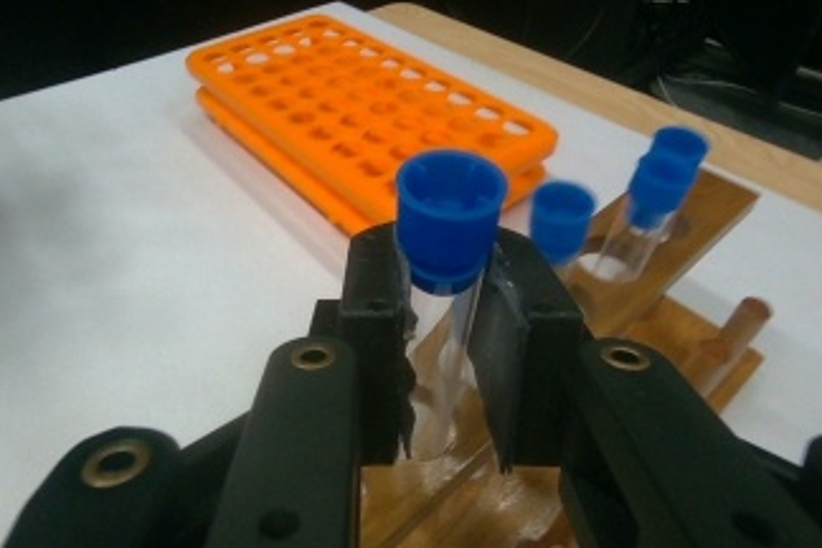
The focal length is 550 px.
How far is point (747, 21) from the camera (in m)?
1.620
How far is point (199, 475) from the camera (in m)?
0.060
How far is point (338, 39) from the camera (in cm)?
41.2
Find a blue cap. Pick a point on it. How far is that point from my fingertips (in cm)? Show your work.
Where the fingertips would meet: pixel (425, 275), depth: about 11.2 cm
Blue cap: pixel (452, 183), depth: about 7.4 cm
Forward = object depth - fingertip depth = 7.4 - 11.2 = -3.8 cm
Right of the fingertips: about 0.1 cm
Down from the fingertips: about -1.4 cm
Total distance = sqrt(forward^2 + right^2 + down^2) = sqrt((-3.8)^2 + 0.1^2 + (-1.4)^2) = 4.1 cm
